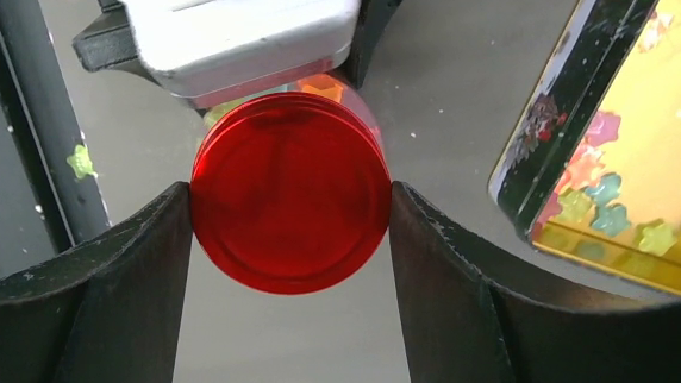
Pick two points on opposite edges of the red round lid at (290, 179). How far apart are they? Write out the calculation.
Real size ≈ 6.4 cm
Opposite edges: (290, 93), (290, 293)
Size in the image = 293 - 93 = 200 px
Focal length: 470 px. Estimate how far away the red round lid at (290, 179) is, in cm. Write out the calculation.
Distance from the camera = focal length * real size / size in the image = 470 * 6.4 / 200 = 15.0 cm
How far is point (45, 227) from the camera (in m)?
0.295
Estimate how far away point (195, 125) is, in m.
0.273
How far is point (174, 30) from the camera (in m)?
0.081
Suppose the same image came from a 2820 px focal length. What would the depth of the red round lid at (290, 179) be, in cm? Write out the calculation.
Distance from the camera = focal length * real size / size in the image = 2820 * 6.4 / 200 = 90.2 cm
